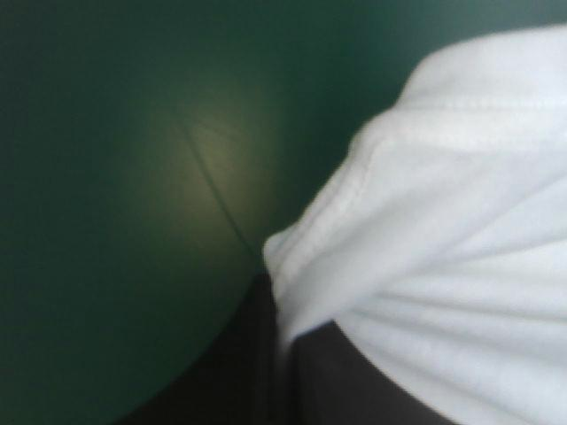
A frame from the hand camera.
### Is the point at (461, 122) more remote from the camera than the point at (102, 245)? Format: JSON
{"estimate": false}

### Is the point at (131, 192) more remote from the camera than the T-shirt @ (460, 248)? Format: JSON
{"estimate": true}

### Is the point at (101, 230) more remote from the camera than the point at (260, 75)? Format: JSON
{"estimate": true}

### Is the point at (264, 213) more remote from the camera than the point at (516, 327)? Format: JSON
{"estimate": true}

### Please compute the straight-line distance between the T-shirt @ (460, 248) and the point at (102, 245). Use inches. Format: JSON
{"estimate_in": 5.9}

